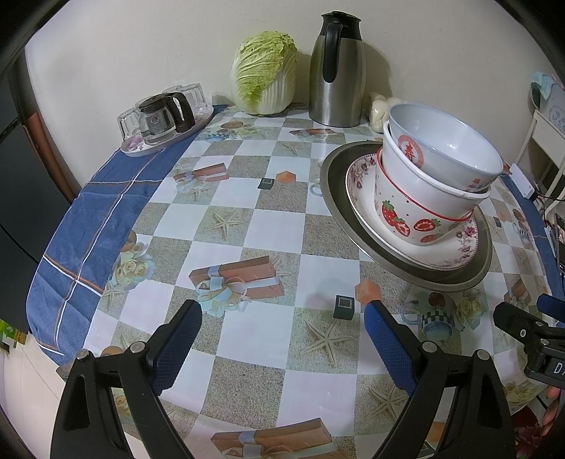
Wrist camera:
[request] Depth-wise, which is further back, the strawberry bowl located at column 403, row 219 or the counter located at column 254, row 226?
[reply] counter
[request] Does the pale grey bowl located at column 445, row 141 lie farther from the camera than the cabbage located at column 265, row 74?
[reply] No
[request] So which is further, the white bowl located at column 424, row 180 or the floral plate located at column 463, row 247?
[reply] floral plate
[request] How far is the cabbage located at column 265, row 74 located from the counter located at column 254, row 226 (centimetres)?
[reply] 34.0
